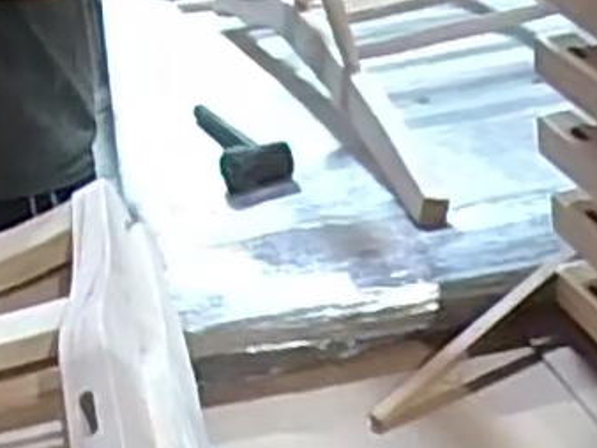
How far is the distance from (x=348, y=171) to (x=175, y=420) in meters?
0.693

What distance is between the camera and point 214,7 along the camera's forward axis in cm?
206.9

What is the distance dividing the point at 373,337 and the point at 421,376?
95 millimetres

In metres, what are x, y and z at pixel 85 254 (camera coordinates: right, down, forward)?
(-0.158, 0.023, 0.848)

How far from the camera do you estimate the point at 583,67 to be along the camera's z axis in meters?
0.914

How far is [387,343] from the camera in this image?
1109 millimetres

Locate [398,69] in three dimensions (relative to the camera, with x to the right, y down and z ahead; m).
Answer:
(0.137, -0.213, 1.594)

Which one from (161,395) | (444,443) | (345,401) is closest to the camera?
(161,395)

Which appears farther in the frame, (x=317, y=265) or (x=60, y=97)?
(x=60, y=97)

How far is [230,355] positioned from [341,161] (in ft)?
1.190

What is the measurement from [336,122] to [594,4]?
0.577 m

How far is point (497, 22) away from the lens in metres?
1.640

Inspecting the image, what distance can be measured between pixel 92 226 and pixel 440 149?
553 millimetres

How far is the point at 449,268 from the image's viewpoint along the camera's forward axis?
108.4 cm

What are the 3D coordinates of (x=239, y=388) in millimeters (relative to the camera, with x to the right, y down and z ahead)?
(-56, 155, 1079)

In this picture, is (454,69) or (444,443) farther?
(454,69)

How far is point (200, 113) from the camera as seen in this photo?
1.521m

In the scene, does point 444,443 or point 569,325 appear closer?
point 444,443

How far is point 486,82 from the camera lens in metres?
1.577

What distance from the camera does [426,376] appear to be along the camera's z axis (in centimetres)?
102.0

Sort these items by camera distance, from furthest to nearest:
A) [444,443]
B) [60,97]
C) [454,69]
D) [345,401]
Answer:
1. [454,69]
2. [60,97]
3. [345,401]
4. [444,443]

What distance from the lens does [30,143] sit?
1.438 meters

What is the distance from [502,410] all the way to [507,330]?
0.322 feet
